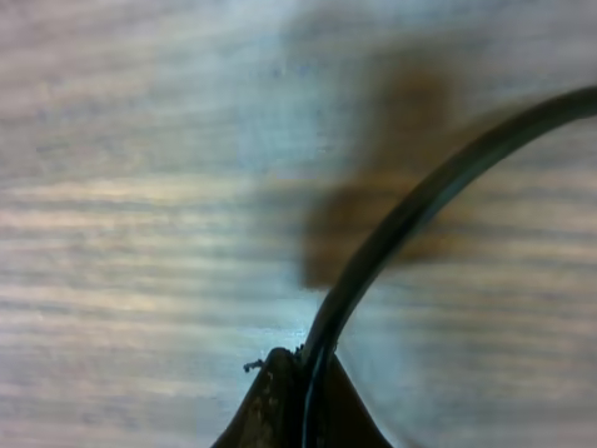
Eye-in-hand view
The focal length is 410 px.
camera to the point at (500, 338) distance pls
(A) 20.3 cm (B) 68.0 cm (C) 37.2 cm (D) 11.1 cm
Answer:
D
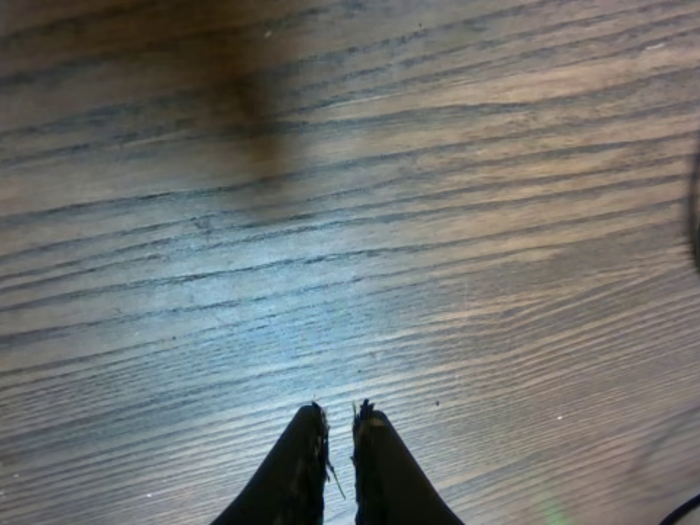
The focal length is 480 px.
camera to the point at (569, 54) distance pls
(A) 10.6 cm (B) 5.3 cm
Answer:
A
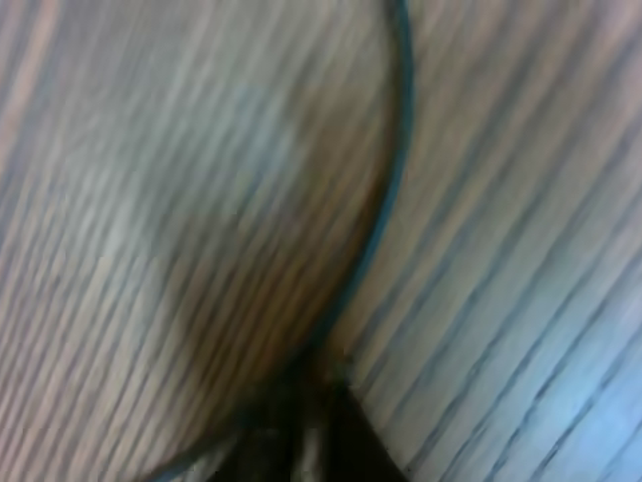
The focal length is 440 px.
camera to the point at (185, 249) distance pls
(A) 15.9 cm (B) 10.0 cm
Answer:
B
